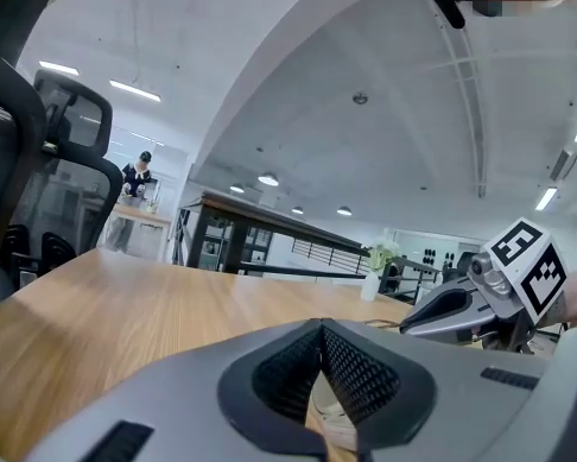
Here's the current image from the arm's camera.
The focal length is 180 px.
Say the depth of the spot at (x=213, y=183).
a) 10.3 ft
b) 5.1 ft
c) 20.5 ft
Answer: c
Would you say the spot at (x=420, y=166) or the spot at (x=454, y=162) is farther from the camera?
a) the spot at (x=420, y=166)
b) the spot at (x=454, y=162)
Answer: a
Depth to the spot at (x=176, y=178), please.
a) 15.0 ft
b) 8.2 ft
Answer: a
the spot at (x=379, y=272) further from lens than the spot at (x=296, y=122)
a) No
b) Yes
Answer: a
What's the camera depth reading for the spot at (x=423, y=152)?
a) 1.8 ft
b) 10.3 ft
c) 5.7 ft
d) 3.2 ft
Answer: b
